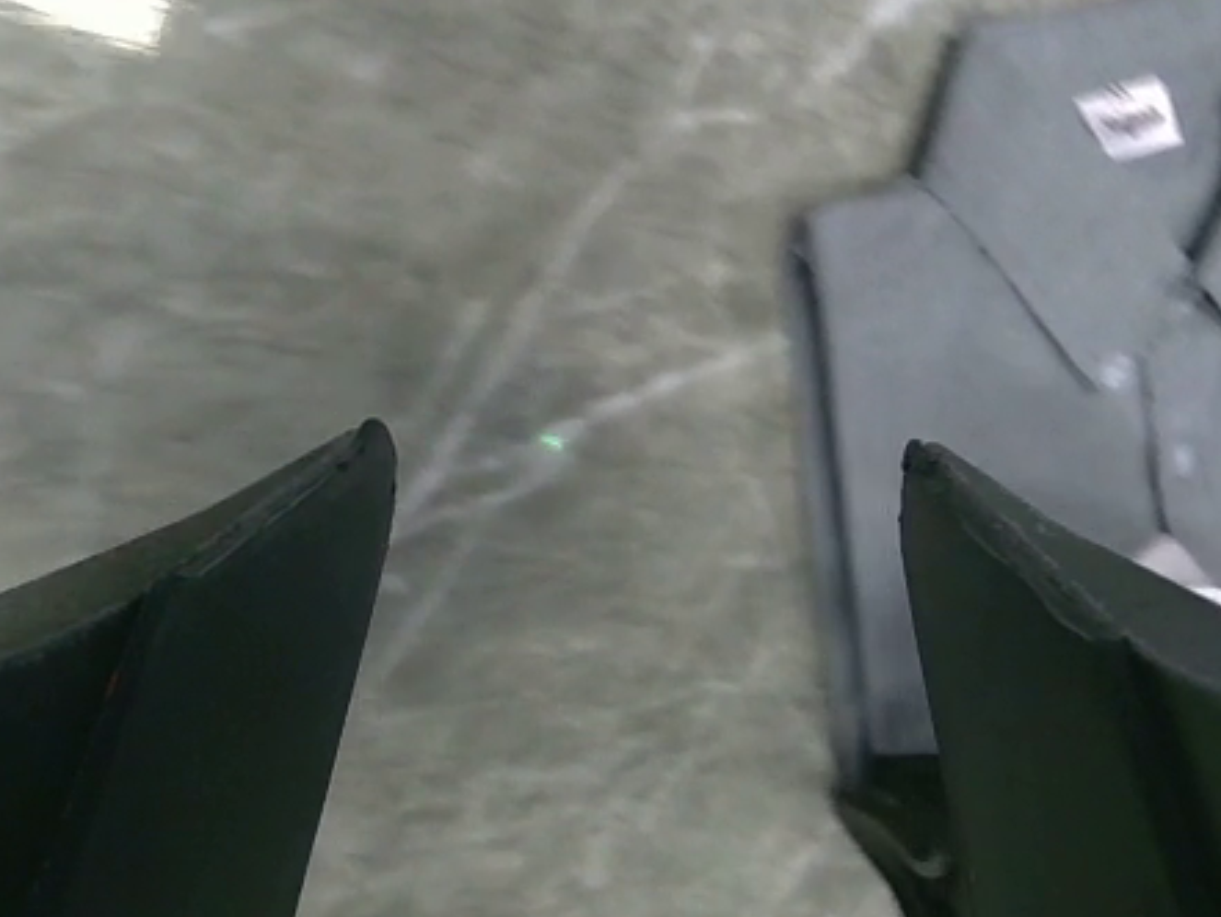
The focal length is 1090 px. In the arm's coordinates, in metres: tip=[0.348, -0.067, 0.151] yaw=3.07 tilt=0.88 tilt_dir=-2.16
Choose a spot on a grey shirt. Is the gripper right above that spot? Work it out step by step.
Grey shirt: at (1023, 407)
Where the gripper would land: (374, 327)
Gap right in the image ≈ 0.200 m
Gap up in the image ≈ -0.034 m
Image right, in the arm's axes = (cos(yaw), sin(yaw)) = (cos(3.07), sin(3.07)) = (-0.997, 0.072)
Image up, in the arm's axes = (-sin(yaw), cos(yaw)) = (-0.072, -0.997)
Move = gap right × image right + gap up × image up = 0.200 × (-0.997, 0.072) + (-0.034) × (-0.072, -0.997) = (-0.197, 0.048) m
New position = tip + move = (0.348, -0.067) + (-0.197, 0.048) = (0.151, -0.019) m
Distance to move = √((-0.197)² + 0.048²) = 0.203 m
Lined up (within 0.02 m)? 0.203 ≥ 0.02, so no
